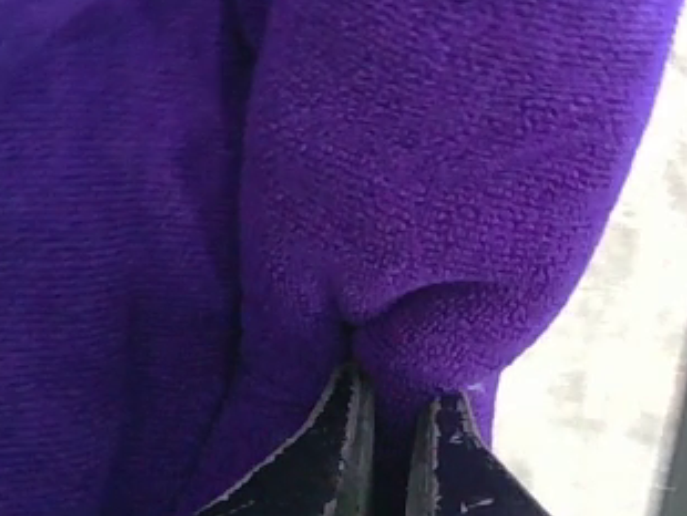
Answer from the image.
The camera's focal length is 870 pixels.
Q1. How far is the spot at (x=5, y=21) from where the picture was taken, in centimetres? Reply in plain English.
A1. The depth is 11.0 cm.

Q2. How far is the spot at (x=608, y=348) from where the picture was taken, in centimetres? Reply in plain English.
A2. The depth is 24.0 cm.

Q3. How far is the spot at (x=196, y=457) from where the picture was taken, in centimetres? Reply in plain English.
A3. The depth is 14.4 cm.

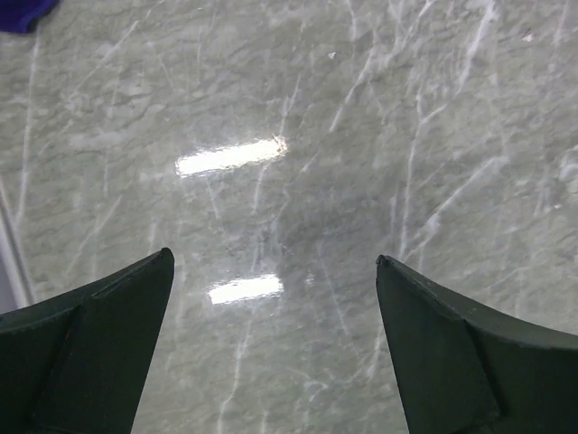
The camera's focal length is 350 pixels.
Q4. How far is the spot at (x=368, y=181) from where the picture was taken, in centimetres? Reply in plain English.
A4. The depth is 32.9 cm.

Q5. How far is the spot at (x=107, y=21) from where the picture was taken, in centimetres? Reply in plain English.
A5. The depth is 30.9 cm.

Q6. How far is the spot at (x=95, y=236) from where the picture was taken, in centimetres? Reply in plain English.
A6. The depth is 33.4 cm.

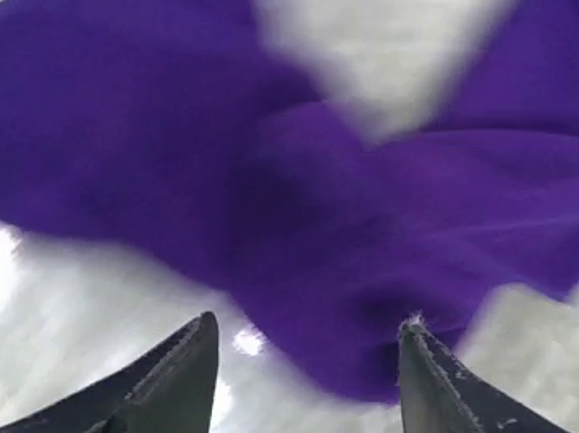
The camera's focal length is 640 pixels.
Q7. How far is the spot at (x=426, y=120) from where the picture was taken, in centimetres? Reply in plain English.
A7. The depth is 28.2 cm.

Q8. How far is the spot at (x=565, y=304) from where the picture was taken, in centimetres? Reply in plain English.
A8. The depth is 31.1 cm.

Q9. How far is the spot at (x=104, y=328) from where the picture was taken, in centimetres? Reply in plain English.
A9. The depth is 26.0 cm.

